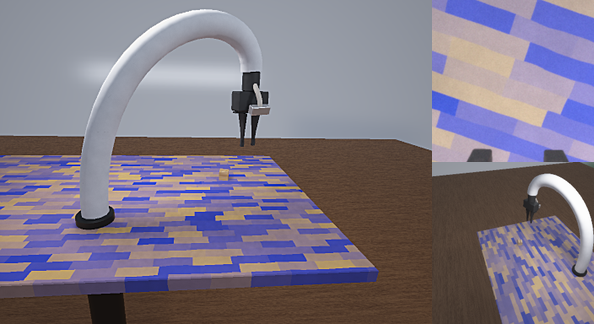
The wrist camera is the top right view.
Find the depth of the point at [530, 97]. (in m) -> approximately 0.253 metres
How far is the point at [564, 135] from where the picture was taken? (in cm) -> approximately 25.4 centimetres
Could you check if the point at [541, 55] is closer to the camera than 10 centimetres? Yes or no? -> no
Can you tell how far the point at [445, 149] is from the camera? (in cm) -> approximately 26.1 centimetres
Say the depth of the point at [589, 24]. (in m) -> approximately 0.246 metres
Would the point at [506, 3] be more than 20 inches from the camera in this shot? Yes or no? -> no
